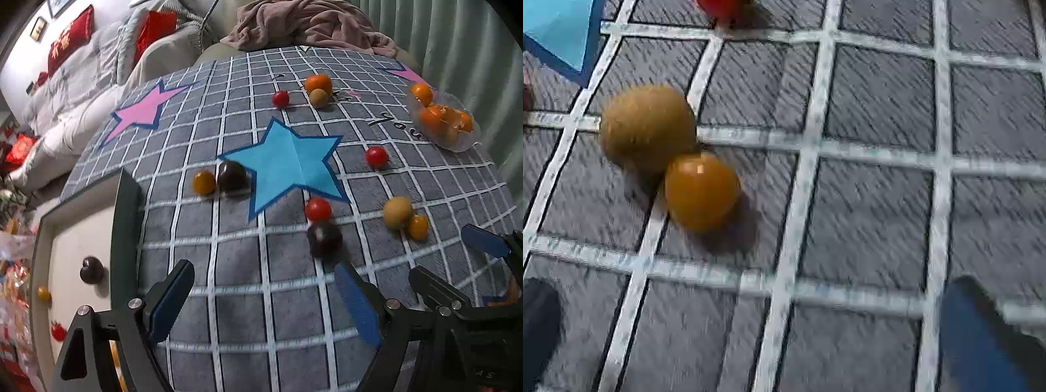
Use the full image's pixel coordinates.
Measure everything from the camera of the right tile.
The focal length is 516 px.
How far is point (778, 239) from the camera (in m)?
0.135
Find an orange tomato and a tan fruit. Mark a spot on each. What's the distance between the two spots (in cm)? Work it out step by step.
Orange tomato: at (702, 191), depth ≈ 13.0 cm
Tan fruit: at (648, 129), depth ≈ 13.4 cm
Difference across the image ≈ 2.2 cm
Depth difference = 13.4 - 13.0 = 0.4 cm
Straight-line distance = √(difference across the image² + depth difference²) = √(2.2² + 0.4²) = 2.2 cm
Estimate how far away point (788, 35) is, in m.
0.174
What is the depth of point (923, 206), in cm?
13.5
